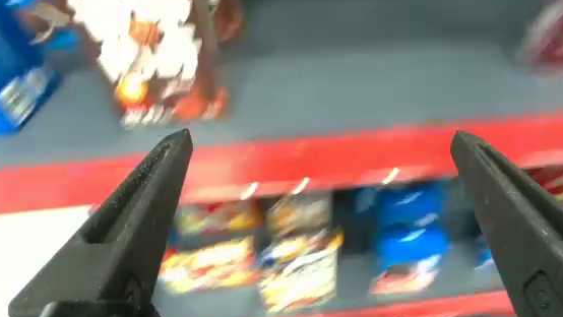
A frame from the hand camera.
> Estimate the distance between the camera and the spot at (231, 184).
10.2 inches
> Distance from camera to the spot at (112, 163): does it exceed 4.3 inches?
yep
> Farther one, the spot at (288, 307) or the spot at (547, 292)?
the spot at (288, 307)
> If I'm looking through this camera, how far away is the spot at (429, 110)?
10.6 inches
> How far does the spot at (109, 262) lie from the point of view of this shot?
2.8 inches
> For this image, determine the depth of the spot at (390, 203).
20.8 inches
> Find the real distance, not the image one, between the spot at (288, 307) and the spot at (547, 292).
19.4 inches
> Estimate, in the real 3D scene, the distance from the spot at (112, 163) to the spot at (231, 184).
3.5 inches
